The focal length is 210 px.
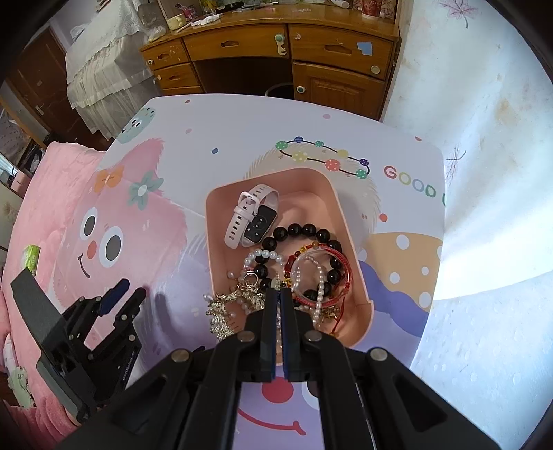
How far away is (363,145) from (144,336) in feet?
1.293

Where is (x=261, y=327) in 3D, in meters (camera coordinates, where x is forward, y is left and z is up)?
(0.087, 0.007, -0.039)

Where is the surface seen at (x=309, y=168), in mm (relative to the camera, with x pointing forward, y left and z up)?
(202, -32, 70)

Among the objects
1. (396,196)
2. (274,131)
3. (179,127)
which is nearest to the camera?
(396,196)

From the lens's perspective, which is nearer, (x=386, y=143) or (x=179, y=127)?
(x=386, y=143)

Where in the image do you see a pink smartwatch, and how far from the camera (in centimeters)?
[251, 216], 18.3 centimeters

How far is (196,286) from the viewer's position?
0.227 metres

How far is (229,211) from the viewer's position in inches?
9.24

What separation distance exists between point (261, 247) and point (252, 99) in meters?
0.277

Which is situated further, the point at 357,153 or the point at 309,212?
the point at 357,153

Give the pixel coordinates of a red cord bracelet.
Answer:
[346, 265]

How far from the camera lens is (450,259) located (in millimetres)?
183

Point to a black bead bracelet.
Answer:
(304,230)

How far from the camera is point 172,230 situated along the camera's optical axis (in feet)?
0.833

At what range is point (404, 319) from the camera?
0.188 metres

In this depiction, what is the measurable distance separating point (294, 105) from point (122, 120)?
1595 millimetres

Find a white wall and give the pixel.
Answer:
[484, 173]

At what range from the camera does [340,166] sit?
10.02 inches

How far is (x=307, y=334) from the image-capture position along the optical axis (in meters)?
0.080

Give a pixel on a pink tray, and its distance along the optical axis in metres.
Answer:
(349, 239), 0.175 metres

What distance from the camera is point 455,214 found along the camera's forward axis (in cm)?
18.8

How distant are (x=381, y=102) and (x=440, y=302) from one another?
27.40 inches
